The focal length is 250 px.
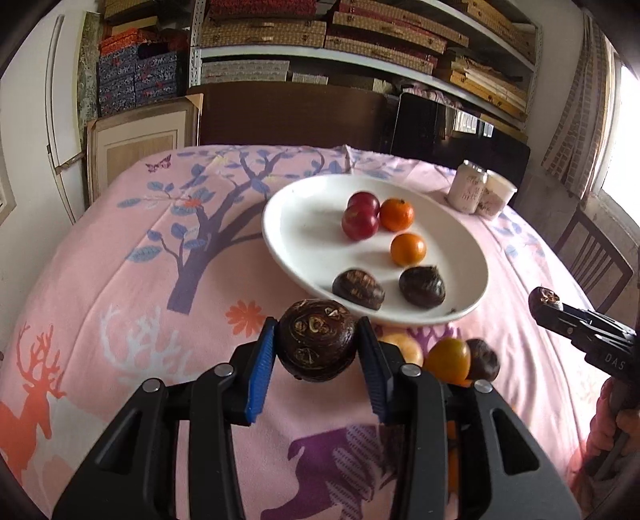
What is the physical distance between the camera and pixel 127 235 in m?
0.23

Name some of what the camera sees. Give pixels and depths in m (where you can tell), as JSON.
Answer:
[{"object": "white plate", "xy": [304, 208], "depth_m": 0.298}, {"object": "wooden chair", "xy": [596, 260]}, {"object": "dark brown water chestnut", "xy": [317, 352]}]

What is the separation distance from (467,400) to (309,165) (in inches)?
17.13

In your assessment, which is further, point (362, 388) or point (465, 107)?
point (465, 107)

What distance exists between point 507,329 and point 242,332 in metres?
0.28

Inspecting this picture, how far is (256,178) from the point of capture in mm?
371

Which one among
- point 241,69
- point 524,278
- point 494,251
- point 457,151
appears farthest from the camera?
point 457,151

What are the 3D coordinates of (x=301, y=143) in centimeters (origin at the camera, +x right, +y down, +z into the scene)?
(-6.4, -53.9, 100.8)

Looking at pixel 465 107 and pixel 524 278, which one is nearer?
pixel 524 278

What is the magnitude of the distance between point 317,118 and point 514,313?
3.393ft

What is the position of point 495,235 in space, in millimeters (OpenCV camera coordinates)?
(320, -51, 352)

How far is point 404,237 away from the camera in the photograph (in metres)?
0.24

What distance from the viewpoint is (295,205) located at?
0.963ft

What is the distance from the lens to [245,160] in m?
0.41

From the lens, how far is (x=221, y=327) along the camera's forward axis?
178 millimetres

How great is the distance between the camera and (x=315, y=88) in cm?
86.5

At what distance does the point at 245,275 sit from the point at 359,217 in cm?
12.9

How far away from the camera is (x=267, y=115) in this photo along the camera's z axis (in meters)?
0.91
